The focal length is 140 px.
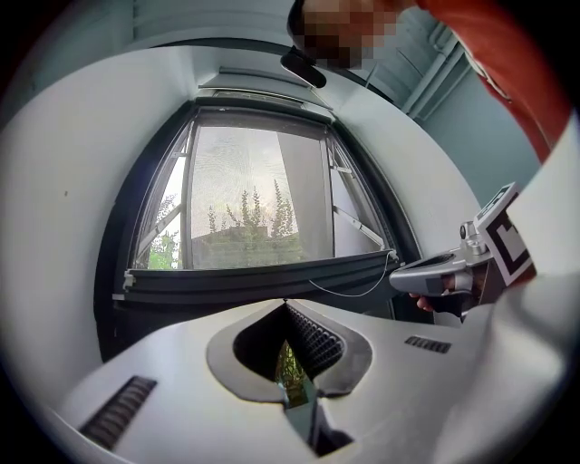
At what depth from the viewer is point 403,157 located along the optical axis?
0.367 m

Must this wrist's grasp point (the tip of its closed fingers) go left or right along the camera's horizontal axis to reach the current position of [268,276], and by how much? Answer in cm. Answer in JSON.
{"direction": "left", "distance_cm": 4.3}

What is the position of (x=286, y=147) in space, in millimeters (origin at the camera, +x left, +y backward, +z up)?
(12, -644, 437)

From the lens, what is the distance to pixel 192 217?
495 mm

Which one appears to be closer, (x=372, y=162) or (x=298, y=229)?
(x=372, y=162)

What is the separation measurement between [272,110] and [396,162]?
588 mm

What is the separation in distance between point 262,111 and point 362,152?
49.2 centimetres

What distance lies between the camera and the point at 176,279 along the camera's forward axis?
0.181m

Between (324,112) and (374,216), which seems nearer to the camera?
(374,216)

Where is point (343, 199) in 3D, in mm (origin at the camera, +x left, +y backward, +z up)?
(-262, -624, 154)

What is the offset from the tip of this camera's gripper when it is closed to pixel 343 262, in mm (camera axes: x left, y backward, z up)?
(-109, -170, -12)

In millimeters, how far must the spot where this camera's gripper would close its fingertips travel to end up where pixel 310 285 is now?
142

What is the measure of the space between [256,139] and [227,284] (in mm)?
668

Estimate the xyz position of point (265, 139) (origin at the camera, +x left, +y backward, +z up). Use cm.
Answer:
(11.6, -60.7, 46.5)

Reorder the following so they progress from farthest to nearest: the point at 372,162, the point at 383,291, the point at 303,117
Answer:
the point at 303,117 → the point at 372,162 → the point at 383,291

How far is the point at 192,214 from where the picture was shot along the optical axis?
1.622 ft

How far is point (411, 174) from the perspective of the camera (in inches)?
13.88

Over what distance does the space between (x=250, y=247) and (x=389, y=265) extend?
51.5 cm

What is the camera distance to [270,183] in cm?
61.4

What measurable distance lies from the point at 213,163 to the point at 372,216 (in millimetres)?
686

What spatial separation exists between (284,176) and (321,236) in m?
0.359

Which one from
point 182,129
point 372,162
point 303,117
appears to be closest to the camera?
point 182,129

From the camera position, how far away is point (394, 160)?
400 mm

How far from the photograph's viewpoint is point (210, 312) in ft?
0.598

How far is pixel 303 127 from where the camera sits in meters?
0.618

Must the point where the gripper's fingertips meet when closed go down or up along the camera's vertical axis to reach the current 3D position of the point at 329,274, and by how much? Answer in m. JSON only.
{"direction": "down", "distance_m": 0.031}

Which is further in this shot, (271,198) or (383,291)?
(271,198)
